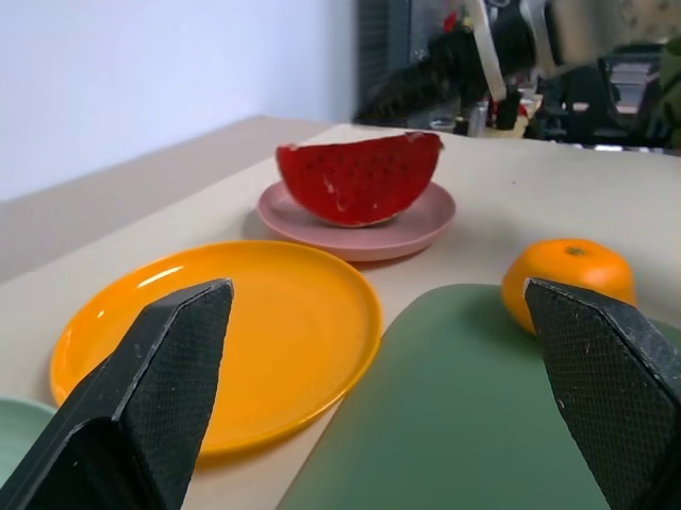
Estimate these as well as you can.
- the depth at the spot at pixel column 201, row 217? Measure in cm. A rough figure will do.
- Looks like 45 cm.
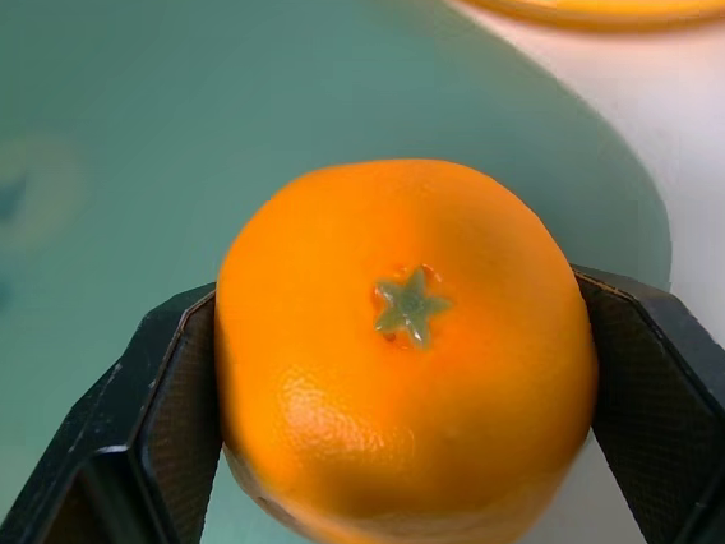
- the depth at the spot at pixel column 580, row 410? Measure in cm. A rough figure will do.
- Looks like 7 cm.
